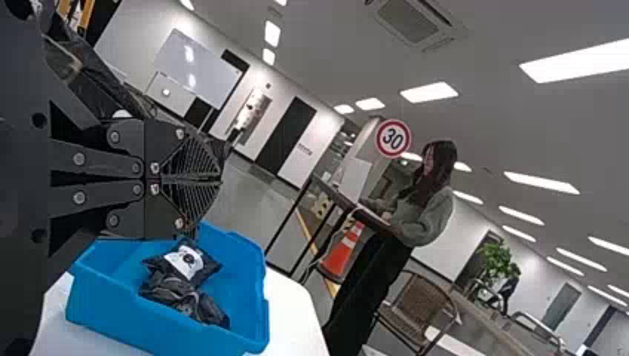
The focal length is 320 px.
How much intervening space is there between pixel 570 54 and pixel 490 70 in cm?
82.6

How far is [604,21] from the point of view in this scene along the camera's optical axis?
6.581ft

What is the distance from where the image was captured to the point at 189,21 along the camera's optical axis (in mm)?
5747

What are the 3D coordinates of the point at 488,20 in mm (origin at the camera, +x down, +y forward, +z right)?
(-1229, 2498, 1329)

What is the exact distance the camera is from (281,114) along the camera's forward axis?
646.6 centimetres

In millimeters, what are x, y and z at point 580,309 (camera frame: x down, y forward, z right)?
(2341, 5633, 4618)

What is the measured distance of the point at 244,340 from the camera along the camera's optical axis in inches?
14.01

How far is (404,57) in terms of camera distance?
11.931 ft

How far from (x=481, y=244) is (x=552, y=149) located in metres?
3.24

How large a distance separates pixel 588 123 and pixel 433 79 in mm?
1531

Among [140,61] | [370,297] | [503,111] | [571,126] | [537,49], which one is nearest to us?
[370,297]

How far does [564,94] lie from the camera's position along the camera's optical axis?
9.046ft

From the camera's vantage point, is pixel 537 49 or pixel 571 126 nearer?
pixel 537 49

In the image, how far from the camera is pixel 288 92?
6.47 meters

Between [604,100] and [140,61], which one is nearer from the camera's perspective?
[604,100]

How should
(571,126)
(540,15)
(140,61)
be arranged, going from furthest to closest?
(140,61), (571,126), (540,15)

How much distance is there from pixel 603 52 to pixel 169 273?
2762 mm

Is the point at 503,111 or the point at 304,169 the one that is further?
the point at 304,169

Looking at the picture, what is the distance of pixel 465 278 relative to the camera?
6.33 metres

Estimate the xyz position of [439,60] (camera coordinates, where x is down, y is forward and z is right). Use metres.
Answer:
(-1.212, 3.321, 1.252)

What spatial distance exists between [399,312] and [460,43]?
7.854 ft

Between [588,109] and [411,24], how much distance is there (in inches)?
67.11

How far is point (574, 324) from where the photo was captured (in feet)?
18.38
